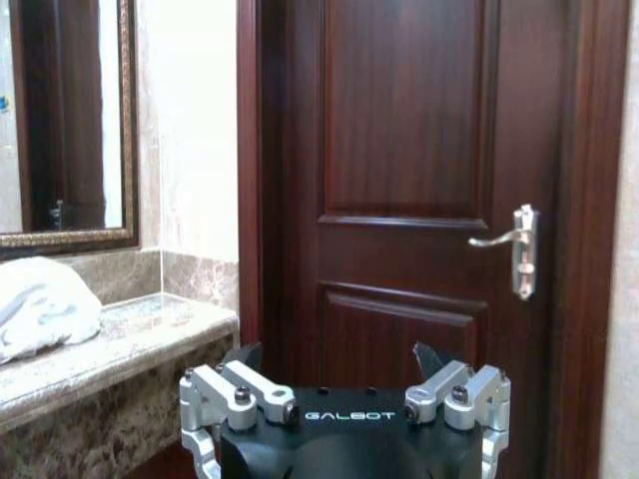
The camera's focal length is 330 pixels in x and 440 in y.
How far away from the viewer does the towel at pixel x=40, y=303 sit?
Answer: 27.4 in
How far away from the viewer does the surface at x=444, y=78 sit?
Answer: 29.5 in
How far away from the viewer does the surface at x=577, y=286 sit?
Answer: 21.6 in
How far away from the viewer does the surface at x=50, y=176 sit?
Answer: 66.6 in
